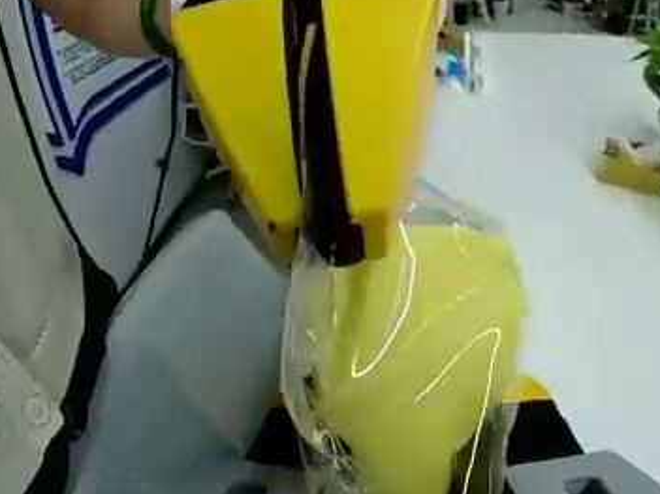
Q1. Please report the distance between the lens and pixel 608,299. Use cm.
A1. Roughly 39.7 cm.

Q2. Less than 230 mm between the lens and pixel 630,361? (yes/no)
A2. No.

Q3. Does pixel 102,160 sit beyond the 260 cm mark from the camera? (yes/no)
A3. No.

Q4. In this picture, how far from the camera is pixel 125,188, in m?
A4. Pixel 125,188 sits about 1.648 m away.

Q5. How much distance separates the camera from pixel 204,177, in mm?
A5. About 2310 mm from the camera.

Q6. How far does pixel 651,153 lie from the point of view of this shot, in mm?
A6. Pixel 651,153 sits about 481 mm away.

